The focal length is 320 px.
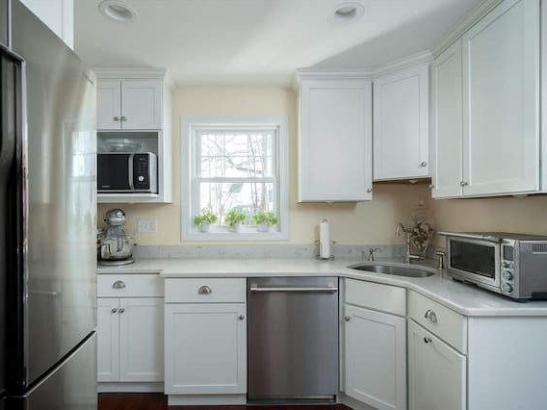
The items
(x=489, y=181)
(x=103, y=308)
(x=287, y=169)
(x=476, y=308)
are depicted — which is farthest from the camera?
(x=287, y=169)

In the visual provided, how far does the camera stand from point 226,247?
8.61 feet

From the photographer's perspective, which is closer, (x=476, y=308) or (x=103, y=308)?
(x=476, y=308)

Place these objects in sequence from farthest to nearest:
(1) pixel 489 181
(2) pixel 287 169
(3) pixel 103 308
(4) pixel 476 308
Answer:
(2) pixel 287 169
(3) pixel 103 308
(1) pixel 489 181
(4) pixel 476 308

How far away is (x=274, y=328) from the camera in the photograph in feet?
6.67

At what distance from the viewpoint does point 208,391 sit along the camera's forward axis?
2.04 metres

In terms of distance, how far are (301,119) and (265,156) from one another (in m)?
0.54

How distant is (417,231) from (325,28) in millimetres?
1616

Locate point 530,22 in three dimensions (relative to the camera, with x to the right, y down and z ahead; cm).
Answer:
(107, -76, 135)

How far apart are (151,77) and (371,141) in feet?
5.53

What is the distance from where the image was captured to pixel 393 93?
2258mm

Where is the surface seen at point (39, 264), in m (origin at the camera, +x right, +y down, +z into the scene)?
(-0.61, 0.15, 0.80)

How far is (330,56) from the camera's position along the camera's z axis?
2162mm

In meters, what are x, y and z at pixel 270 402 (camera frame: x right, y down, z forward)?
(-0.02, 1.32, 2.11)

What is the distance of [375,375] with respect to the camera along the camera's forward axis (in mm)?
1939

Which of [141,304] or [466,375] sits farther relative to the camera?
[141,304]

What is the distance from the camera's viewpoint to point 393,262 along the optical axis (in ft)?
8.02

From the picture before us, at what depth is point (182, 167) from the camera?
2.62 m

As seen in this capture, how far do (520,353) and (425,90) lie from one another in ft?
5.21

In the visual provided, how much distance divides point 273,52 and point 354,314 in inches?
70.0

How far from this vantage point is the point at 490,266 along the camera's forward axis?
1472 millimetres

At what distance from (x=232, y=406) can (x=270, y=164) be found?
184 cm
